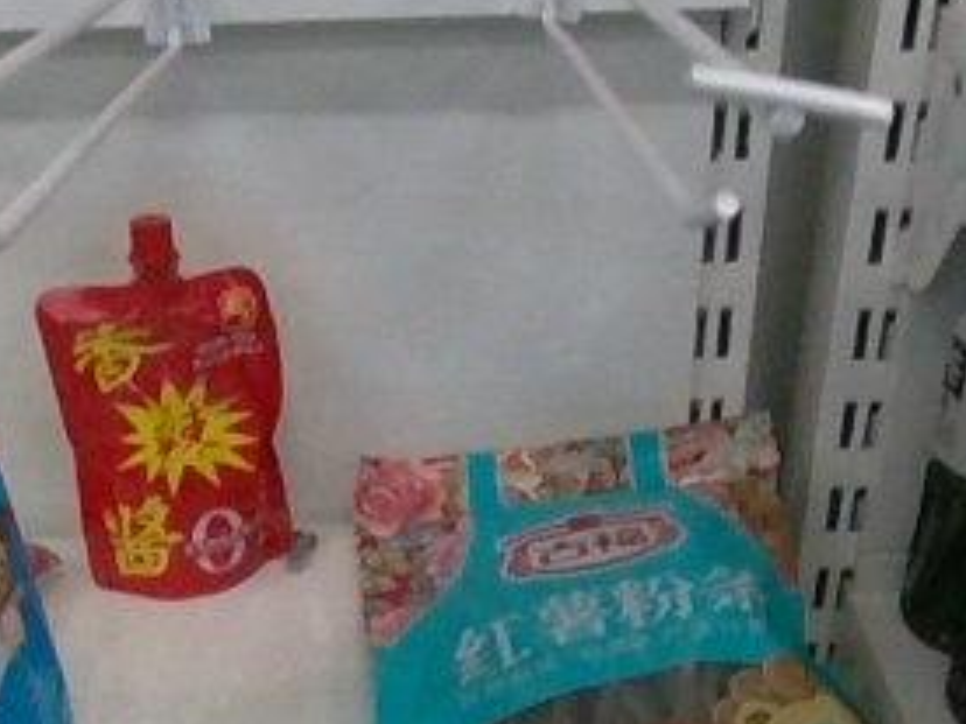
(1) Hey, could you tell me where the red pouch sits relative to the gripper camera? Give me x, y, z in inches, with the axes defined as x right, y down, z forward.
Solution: [-4.5, -0.3, 23.9]
